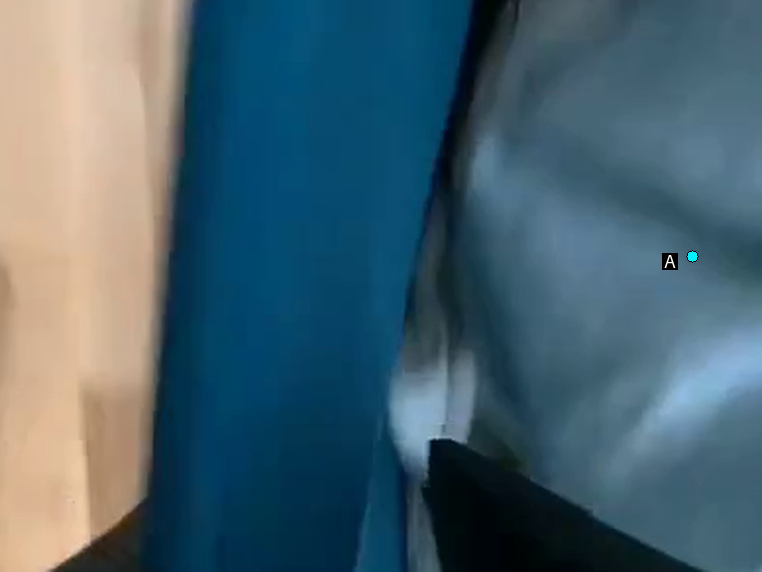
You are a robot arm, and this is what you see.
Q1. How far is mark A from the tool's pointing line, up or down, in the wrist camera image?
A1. You need 3.0 centimetres up.

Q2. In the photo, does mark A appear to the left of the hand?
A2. Nope.

